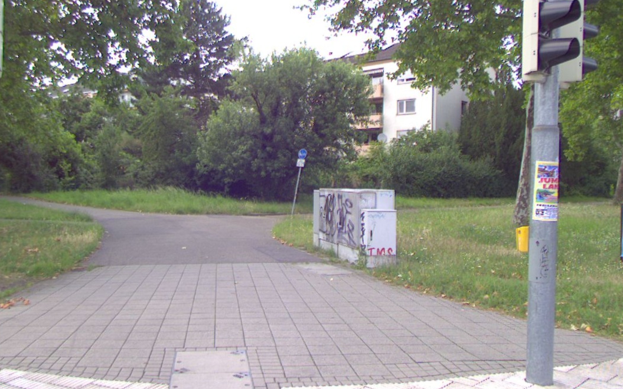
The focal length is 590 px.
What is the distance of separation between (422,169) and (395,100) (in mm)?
14412

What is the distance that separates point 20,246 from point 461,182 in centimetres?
3666

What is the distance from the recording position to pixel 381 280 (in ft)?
31.3

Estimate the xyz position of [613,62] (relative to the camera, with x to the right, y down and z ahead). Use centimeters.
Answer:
(1049, -444, 2174)

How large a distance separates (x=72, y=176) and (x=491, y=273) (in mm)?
36395

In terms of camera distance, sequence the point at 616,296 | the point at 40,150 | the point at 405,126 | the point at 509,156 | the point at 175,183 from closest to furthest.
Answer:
the point at 616,296, the point at 175,183, the point at 40,150, the point at 509,156, the point at 405,126

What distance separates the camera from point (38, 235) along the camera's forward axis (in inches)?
570

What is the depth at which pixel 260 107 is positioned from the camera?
99.3 feet

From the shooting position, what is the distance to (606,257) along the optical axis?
11318 mm

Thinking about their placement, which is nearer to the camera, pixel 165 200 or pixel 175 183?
pixel 165 200

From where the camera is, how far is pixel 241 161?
3040 cm

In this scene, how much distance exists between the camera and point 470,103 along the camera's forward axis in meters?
54.1

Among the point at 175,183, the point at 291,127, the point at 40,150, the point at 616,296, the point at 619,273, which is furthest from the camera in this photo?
the point at 40,150

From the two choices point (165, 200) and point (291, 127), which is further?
point (291, 127)

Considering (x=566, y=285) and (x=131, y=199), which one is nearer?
(x=566, y=285)

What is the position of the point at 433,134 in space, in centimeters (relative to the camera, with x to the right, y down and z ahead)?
(1026, -497, 5147)

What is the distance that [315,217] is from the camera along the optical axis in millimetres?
13834

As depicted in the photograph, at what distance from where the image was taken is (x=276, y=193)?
110 feet

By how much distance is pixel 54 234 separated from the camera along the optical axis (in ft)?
49.2

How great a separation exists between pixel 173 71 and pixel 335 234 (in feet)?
120

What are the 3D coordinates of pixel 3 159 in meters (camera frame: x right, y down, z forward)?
(-22.57, -2.47, 40.80)

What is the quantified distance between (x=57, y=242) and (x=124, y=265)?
145 inches

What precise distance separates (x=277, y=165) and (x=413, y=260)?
64.6ft
